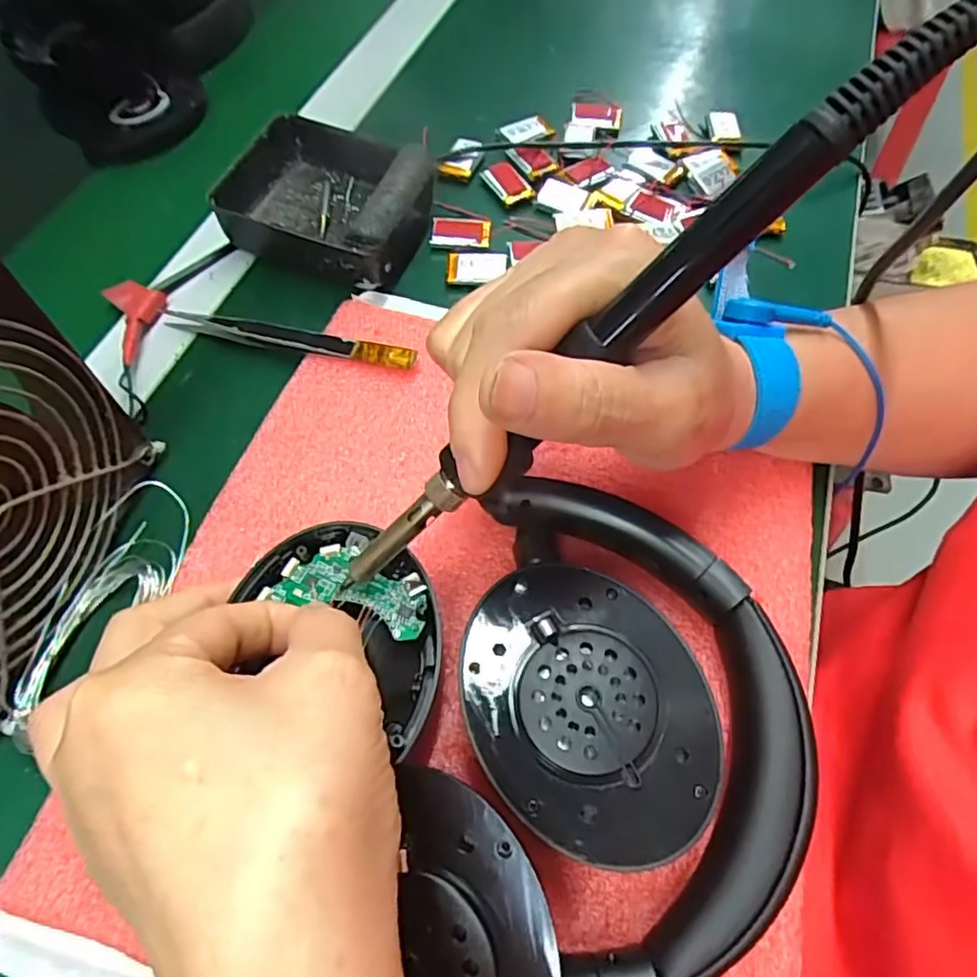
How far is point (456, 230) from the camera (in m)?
0.337
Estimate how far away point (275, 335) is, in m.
0.289
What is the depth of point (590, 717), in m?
0.190
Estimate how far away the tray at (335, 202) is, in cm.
32.8
